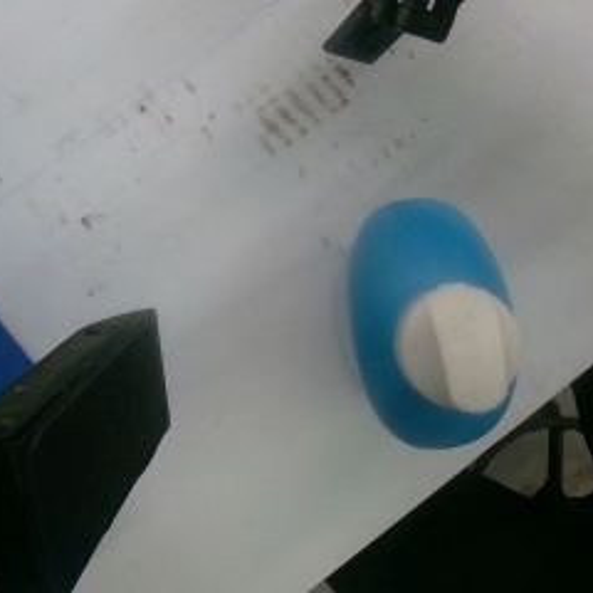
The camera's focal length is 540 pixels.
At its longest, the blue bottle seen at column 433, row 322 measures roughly 8.1 centimetres.
